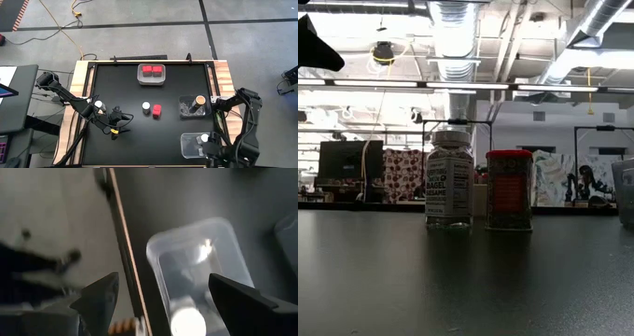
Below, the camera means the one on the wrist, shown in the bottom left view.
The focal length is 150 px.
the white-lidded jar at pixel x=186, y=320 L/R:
right
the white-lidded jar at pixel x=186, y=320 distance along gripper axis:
2.8 inches
